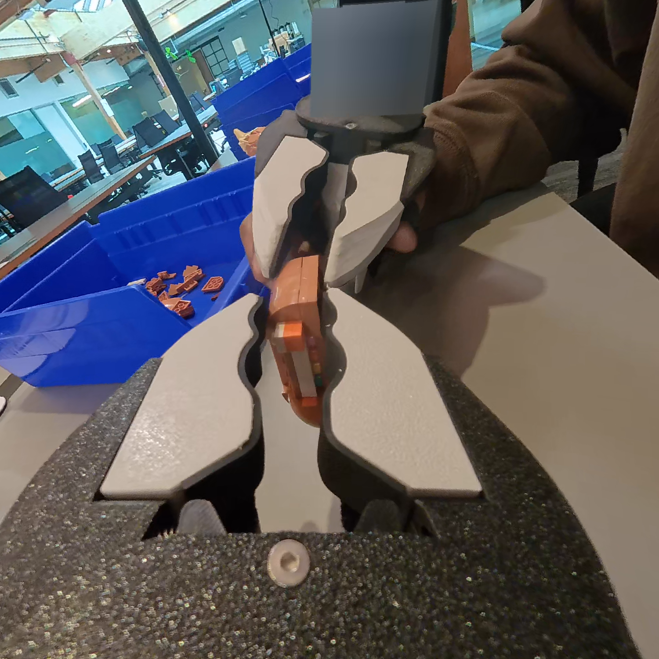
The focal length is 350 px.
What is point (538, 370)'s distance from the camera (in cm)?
19.6

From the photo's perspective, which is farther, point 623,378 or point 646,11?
point 646,11

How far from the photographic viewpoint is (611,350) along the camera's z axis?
19.2 centimetres

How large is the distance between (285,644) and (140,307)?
20.4cm

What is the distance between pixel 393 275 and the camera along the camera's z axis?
0.974 ft

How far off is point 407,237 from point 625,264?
132mm

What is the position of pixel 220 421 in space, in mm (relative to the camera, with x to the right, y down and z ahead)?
(-24, 20, 74)

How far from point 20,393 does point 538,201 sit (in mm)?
542

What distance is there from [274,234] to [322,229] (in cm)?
6.6

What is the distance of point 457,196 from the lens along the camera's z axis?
29.6 centimetres

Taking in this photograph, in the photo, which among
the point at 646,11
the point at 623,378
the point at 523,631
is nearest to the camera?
the point at 523,631

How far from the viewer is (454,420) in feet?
0.263

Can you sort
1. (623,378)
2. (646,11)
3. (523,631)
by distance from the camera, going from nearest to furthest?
(523,631) → (623,378) → (646,11)

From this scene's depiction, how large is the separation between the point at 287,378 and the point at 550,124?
0.301 metres

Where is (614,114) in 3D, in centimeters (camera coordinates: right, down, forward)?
(21.3, -16.5, 29.3)

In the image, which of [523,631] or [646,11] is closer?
[523,631]

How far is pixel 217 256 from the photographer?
1.378 ft

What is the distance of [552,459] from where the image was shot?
0.536ft

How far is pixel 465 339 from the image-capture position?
225 millimetres

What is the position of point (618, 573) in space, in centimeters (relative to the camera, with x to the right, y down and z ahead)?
(9.5, 8.1, 13.2)

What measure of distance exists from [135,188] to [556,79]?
3.242 m

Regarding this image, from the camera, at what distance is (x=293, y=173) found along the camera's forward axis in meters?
0.170

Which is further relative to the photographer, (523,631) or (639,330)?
(639,330)
